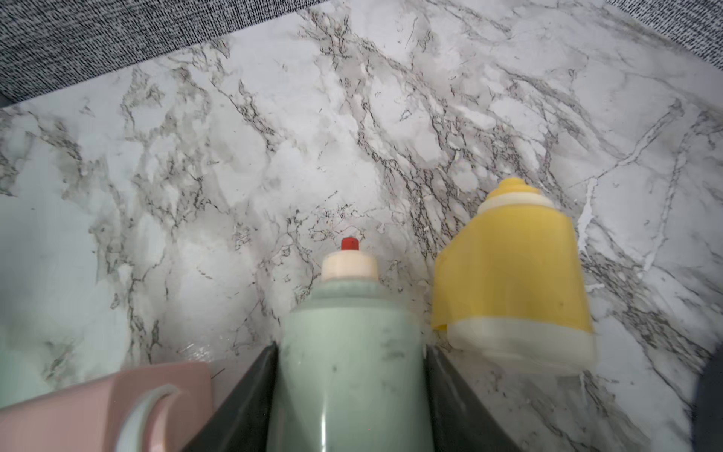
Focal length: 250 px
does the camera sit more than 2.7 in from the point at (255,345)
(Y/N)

Y.

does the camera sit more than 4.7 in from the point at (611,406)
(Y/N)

Y.

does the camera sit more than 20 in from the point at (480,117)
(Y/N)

N.

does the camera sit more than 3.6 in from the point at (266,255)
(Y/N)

Y.

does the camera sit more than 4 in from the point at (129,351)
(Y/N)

Y.

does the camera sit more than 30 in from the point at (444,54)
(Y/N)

N.

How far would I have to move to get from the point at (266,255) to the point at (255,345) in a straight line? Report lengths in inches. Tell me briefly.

Roughly 2.3 in in a straight line.

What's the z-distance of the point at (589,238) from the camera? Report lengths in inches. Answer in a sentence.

Its depth is about 7.9 in.

